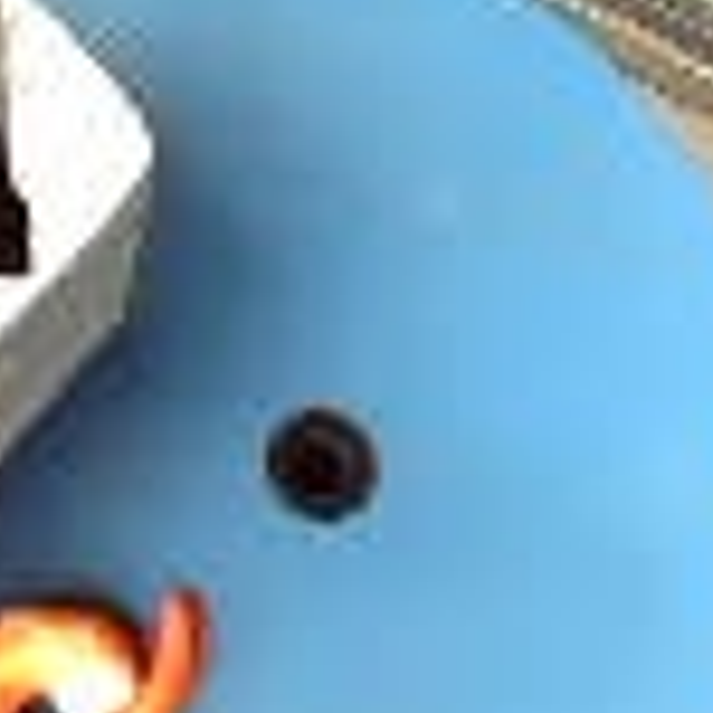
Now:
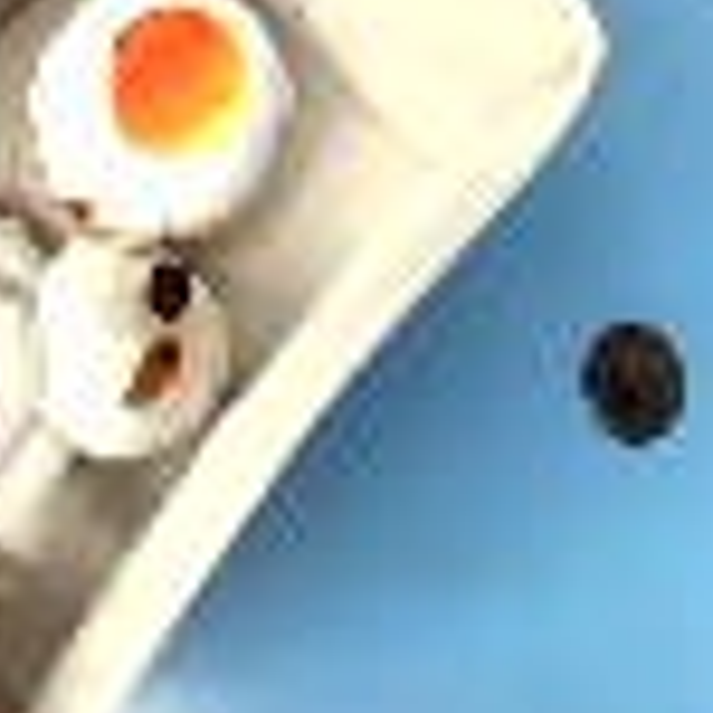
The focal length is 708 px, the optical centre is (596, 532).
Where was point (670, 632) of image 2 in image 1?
[377, 705]
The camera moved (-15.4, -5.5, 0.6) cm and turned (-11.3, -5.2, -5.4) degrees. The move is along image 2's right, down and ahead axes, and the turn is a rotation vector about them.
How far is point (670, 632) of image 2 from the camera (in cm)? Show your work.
Same point in image 1: (377, 705)
Lens distortion: too large to triangulate
Depth by eye ≈ 45.8 cm
